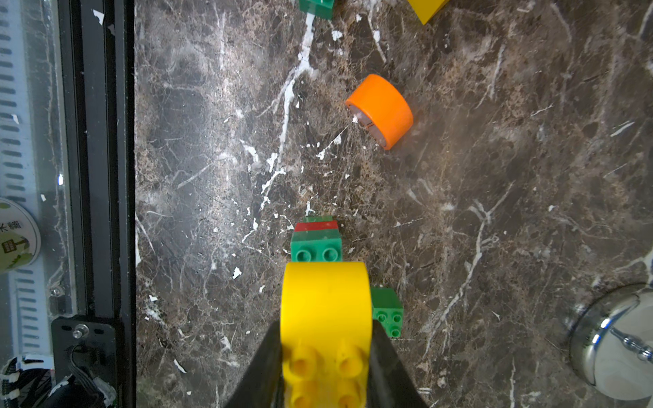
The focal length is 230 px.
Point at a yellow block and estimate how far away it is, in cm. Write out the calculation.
Location: (325, 292)
Edge pixels: (280, 335), (371, 335)
Apparent size = 371 - 280 = 91 px
True size ~ 3.2 cm
Distance from the camera = focal length * true size / apparent size = 230 * 3.2 / 91 = 8.1 cm
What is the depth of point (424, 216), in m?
0.259
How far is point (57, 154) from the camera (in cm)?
22.8
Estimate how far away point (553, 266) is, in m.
0.277
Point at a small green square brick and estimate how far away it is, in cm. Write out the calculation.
Location: (314, 245)
Edge pixels: (291, 247), (341, 245)
Apparent size = sqrt((341 - 291)**2 + (247 - 245)**2) = 50 px
True size ~ 3.1 cm
Distance from the camera = focal length * true size / apparent size = 230 * 3.1 / 50 = 14.3 cm
